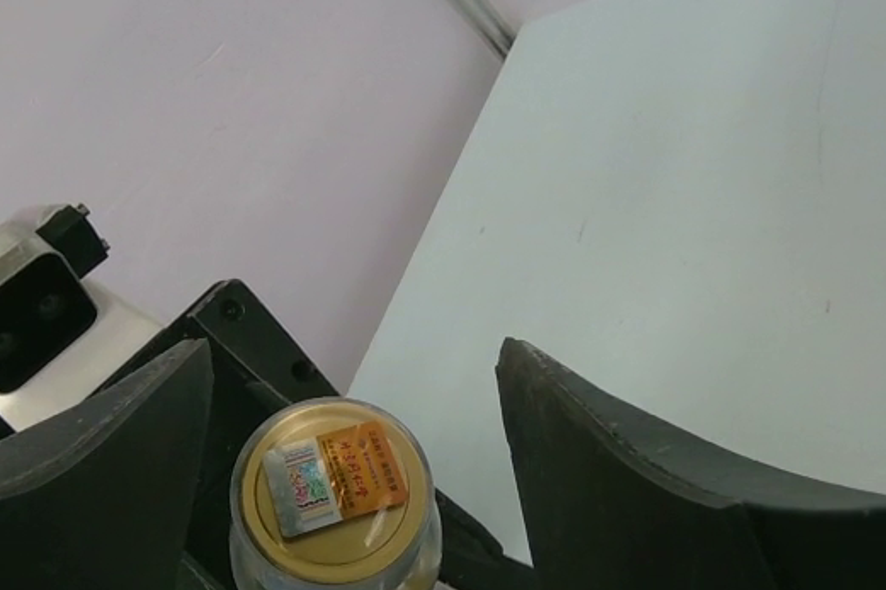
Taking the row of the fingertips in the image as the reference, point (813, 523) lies below it.
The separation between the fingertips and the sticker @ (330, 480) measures 2.9 centimetres.
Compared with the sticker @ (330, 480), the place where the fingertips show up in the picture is higher.
